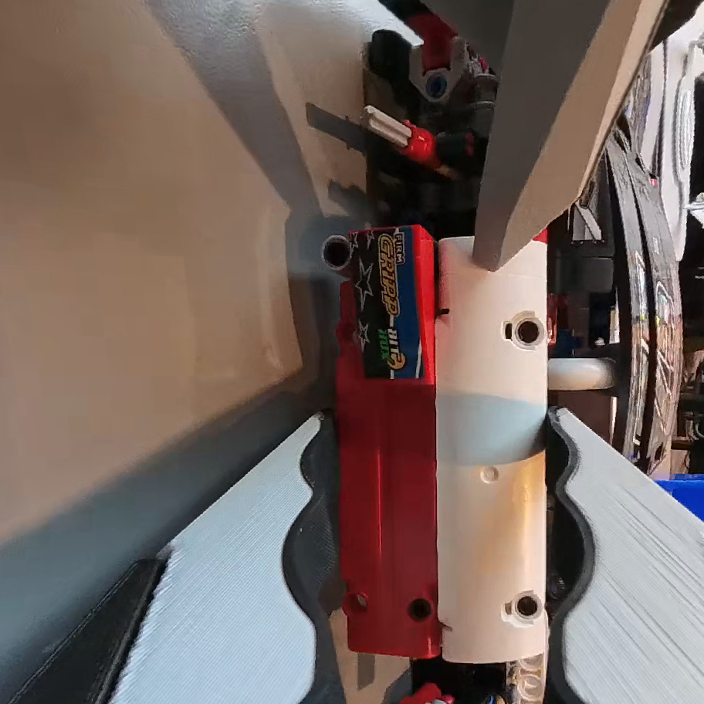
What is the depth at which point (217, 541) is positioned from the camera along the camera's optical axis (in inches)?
3.74

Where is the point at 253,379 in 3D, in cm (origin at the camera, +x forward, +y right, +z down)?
(14.1, -1.9, 0.8)

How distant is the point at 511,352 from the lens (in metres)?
0.133

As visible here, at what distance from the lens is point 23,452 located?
101 millimetres

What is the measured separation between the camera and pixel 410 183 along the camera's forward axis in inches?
7.01

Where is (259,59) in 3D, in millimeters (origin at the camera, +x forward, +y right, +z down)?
(147, -16, -57)

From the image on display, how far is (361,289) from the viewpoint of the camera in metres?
0.140

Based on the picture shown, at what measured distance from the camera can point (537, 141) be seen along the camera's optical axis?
0.344 ft

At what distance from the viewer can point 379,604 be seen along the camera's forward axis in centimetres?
14.0

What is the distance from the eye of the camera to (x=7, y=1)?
0.351 feet

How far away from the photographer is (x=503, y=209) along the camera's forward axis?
119mm
